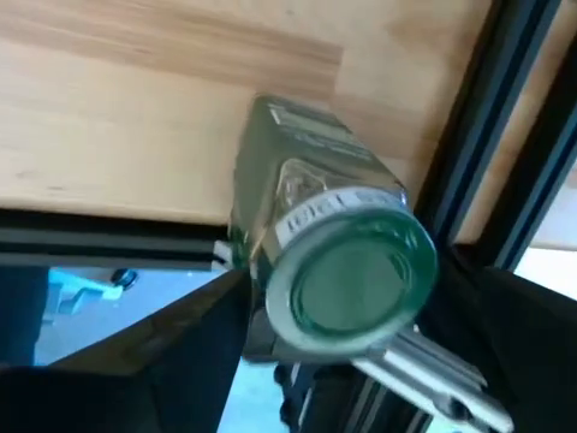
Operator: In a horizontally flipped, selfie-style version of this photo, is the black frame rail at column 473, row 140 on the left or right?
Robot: Left
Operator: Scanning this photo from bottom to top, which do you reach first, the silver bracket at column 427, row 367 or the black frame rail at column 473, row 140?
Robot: The silver bracket
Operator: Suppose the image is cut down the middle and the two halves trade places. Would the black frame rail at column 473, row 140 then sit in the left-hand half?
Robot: Yes
